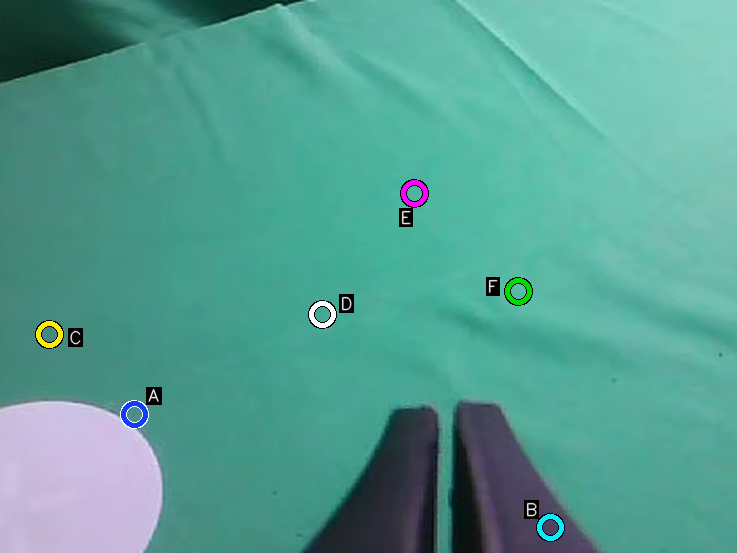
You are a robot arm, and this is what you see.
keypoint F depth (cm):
45.5
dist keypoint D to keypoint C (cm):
14.5
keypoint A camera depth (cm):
43.2
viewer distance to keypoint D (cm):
46.2
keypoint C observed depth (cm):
48.1
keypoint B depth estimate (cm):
8.6
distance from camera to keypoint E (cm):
52.6
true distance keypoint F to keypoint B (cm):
37.4
